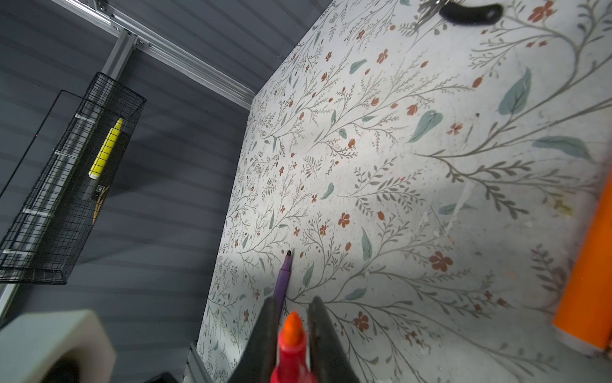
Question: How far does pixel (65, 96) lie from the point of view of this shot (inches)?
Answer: The camera is 20.0 inches from pixel (65, 96).

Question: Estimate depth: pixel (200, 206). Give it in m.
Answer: About 0.638 meters.

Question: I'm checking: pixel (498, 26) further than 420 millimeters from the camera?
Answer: no

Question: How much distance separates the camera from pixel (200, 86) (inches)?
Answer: Maybe 27.9 inches.

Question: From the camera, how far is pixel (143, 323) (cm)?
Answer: 51.7 centimeters from the camera.

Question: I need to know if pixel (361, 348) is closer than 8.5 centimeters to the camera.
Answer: no

